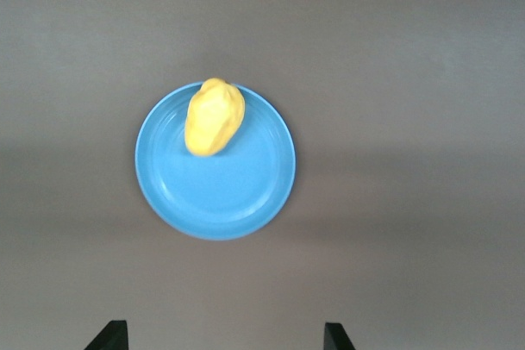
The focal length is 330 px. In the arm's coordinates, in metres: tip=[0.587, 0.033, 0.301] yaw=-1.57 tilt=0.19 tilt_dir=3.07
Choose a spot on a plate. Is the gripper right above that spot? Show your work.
Plate: at (223, 196)
Where the gripper would land: (243, 188)
Gap right in the picture ≈ -0.026 m
Gap up in the picture ≈ -0.011 m
Picture right, in the arm's axes = (cos(yaw), sin(yaw)) = (cos(-1.57), sin(-1.57)) = (0.001, -1.000)
Picture up, in the arm's axes = (-sin(yaw), cos(yaw)) = (1.000, 0.001)
Move = gap right * picture right + gap up * picture up = -0.026 * (0.001, -1.000) + (-0.011) * (1.000, 0.001) = (-0.011, 0.026) m
Target = tip + move = (0.587, 0.033) + (-0.011, 0.026) = (0.576, 0.059) m
Length of the move = sqrt((-0.011)^2 + 0.026^2) = 0.028 m
Lined up (within 0.02 m)? 0.028 >= 0.02, so no
